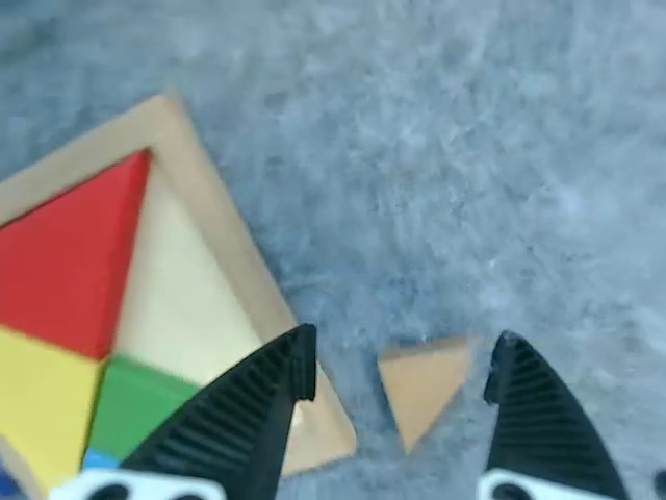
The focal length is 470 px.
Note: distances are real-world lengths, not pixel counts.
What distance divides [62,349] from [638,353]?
179 mm

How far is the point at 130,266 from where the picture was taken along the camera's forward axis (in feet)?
0.47

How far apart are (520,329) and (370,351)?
4.6 centimetres

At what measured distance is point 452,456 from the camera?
0.16 metres

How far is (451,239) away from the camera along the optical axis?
136mm

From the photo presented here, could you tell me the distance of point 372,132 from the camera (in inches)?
5.11

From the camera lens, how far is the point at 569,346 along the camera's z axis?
14.2 centimetres

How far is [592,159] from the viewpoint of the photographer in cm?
12.5

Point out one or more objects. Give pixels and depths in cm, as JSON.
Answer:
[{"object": "square wooden tray", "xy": [224, 251], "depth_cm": 13.9}, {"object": "green square", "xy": [147, 400], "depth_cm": 15.5}, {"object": "large yellow triangle", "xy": [36, 418], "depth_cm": 16.3}, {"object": "large red triangle", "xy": [62, 261], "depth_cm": 14.3}, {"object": "small tan wooden triangle", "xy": [421, 389], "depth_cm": 14.8}, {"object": "grey carpet", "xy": [500, 156], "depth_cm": 12.7}]

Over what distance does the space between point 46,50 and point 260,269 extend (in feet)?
0.29

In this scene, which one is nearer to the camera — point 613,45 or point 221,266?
point 613,45

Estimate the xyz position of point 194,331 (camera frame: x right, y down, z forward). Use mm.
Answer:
(-49, 26, 152)

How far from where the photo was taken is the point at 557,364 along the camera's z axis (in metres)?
0.14

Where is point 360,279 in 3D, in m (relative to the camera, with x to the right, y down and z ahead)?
(0.004, 0.009, 0.143)

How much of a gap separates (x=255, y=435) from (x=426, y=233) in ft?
0.24

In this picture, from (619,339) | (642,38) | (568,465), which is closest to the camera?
(568,465)

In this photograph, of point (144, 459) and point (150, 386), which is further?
point (150, 386)

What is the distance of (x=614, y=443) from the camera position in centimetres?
15.0
